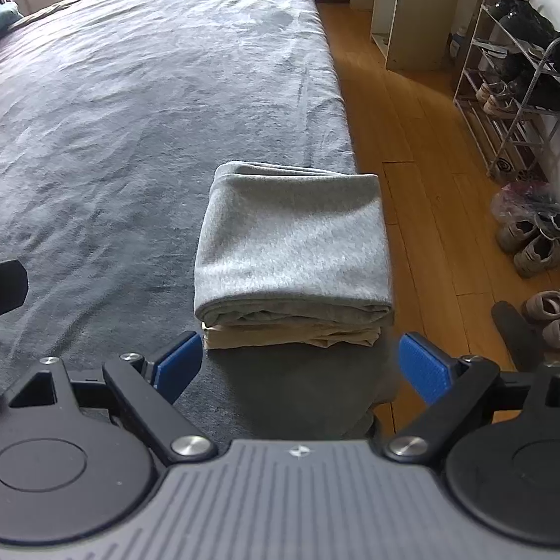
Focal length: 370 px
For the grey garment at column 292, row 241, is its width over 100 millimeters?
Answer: Yes.
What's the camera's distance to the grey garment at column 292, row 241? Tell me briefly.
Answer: The camera is 427 millimeters from the grey garment at column 292, row 241.
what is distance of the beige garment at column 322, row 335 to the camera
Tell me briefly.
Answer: Its depth is about 406 millimeters.
